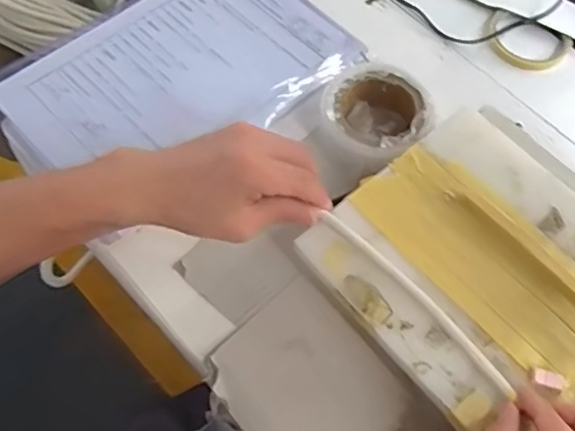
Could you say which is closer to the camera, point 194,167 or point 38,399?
point 194,167

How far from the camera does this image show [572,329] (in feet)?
1.304

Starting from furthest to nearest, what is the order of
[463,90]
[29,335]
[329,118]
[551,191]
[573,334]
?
[29,335] > [463,90] > [329,118] > [551,191] > [573,334]

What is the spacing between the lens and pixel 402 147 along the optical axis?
0.485m

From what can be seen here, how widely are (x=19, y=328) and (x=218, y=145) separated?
1.124ft

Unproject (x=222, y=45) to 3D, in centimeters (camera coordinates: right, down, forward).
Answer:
(-6.5, -17.4, 59.3)

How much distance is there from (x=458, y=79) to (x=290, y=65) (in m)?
0.172

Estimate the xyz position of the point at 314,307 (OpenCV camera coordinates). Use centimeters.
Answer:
(2.4, 7.2, 48.1)

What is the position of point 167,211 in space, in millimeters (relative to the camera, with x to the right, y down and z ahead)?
(-78, -4, 405)

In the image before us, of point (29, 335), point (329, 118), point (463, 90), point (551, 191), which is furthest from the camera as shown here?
point (29, 335)

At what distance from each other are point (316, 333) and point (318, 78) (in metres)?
0.244

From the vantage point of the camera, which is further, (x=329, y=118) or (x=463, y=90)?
(x=463, y=90)

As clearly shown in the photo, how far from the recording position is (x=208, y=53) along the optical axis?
59.0 centimetres

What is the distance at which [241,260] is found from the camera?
1.640 ft

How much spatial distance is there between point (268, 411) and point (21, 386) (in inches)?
11.76

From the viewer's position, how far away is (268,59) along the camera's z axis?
57.7 cm

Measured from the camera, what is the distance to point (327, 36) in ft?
1.970

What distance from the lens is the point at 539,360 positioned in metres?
0.395

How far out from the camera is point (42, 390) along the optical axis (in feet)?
2.085

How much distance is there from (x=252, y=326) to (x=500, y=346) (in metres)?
0.191

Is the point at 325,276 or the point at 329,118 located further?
the point at 329,118

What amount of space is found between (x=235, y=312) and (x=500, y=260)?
0.690 feet

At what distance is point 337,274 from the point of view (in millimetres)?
432
